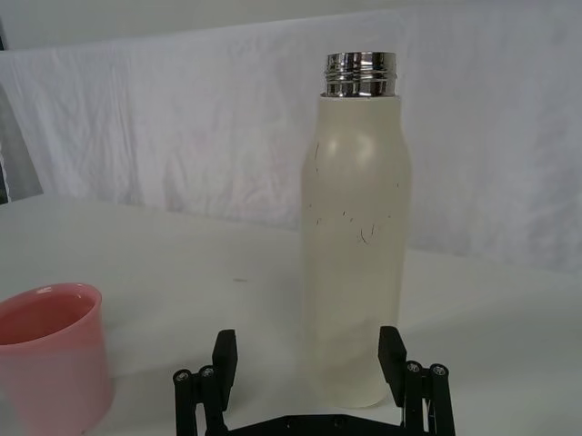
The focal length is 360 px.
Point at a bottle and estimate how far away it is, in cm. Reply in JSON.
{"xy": [356, 167], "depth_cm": 19.2}
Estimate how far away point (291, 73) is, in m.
0.54
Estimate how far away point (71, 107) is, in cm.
75.5
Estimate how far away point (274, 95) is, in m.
0.56
